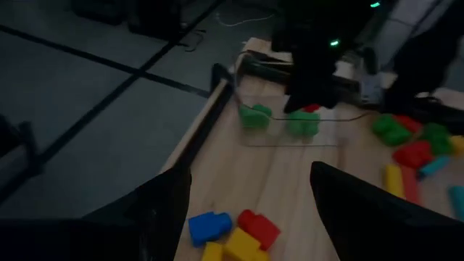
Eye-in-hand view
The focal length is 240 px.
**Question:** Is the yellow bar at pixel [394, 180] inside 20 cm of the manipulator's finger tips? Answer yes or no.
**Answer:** No.

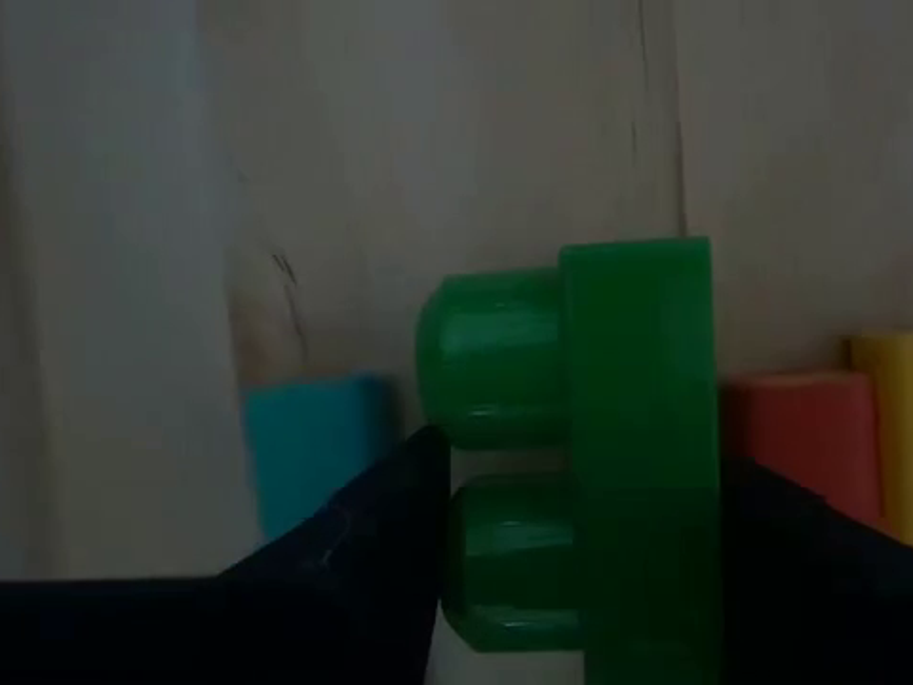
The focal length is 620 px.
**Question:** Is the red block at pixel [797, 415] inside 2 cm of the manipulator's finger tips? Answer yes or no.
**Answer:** No.

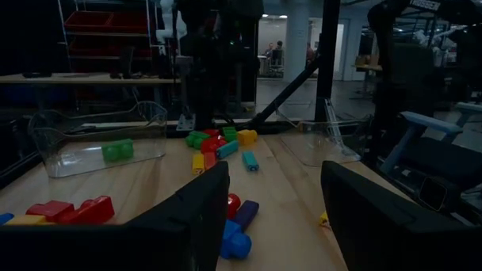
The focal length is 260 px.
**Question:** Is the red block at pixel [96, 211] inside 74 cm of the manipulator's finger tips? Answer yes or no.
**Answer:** Yes.

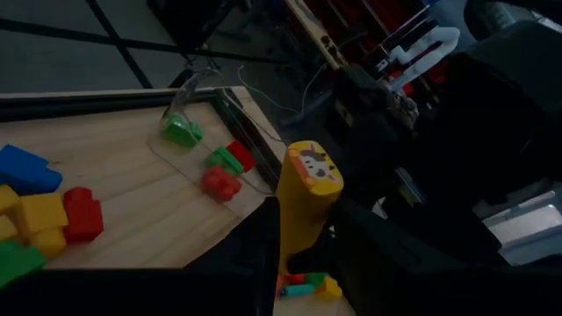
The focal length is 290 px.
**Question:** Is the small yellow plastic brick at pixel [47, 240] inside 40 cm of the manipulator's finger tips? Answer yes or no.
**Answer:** Yes.

